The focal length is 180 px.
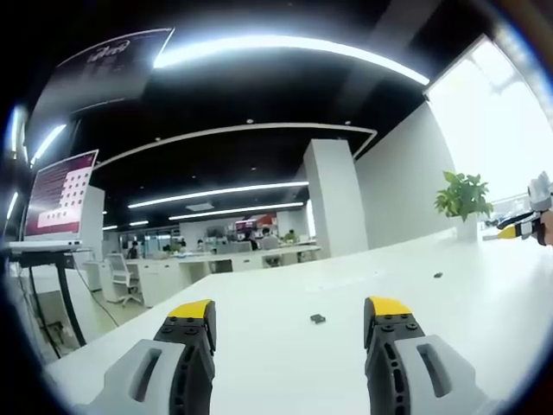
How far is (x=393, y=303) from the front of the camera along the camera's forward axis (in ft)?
0.274

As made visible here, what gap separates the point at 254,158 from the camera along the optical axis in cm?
304.3

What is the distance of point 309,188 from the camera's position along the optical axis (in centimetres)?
298.2

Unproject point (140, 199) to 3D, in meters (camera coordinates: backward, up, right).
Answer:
(-3.507, 0.430, -3.599)

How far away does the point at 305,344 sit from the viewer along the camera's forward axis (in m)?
0.213

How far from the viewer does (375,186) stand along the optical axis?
2829 mm

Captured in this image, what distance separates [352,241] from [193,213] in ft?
12.397

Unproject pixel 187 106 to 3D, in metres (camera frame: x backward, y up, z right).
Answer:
(-1.628, 1.271, -1.127)

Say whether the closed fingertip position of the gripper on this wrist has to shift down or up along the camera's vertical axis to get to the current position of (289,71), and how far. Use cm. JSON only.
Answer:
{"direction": "up", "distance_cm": 152.1}

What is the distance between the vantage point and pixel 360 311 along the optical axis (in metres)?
0.286

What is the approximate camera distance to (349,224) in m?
2.453

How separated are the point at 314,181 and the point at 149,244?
411.4 centimetres

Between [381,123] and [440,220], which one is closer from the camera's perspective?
[440,220]

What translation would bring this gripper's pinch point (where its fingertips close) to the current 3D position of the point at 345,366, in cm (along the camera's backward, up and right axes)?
(-2.2, -11.7, 7.0)

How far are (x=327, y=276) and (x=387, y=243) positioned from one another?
249.0cm

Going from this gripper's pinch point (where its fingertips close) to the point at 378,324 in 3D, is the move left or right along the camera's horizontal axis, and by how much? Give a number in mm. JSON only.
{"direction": "right", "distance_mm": 47}

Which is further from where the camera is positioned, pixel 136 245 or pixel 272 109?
pixel 136 245

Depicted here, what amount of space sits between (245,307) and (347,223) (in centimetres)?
227.1

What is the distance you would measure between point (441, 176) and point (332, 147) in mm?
1644

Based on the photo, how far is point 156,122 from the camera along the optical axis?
167.3 cm

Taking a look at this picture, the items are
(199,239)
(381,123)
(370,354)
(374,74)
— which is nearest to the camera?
(370,354)

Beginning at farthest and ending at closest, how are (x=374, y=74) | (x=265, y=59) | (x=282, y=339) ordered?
(x=374, y=74), (x=265, y=59), (x=282, y=339)

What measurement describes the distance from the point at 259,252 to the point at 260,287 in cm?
178.2

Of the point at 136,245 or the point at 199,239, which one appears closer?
the point at 136,245

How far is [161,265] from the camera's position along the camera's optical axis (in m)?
1.895

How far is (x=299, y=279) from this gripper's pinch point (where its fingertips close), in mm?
556

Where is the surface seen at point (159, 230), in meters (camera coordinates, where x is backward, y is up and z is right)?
(-4.125, -0.373, -3.406)
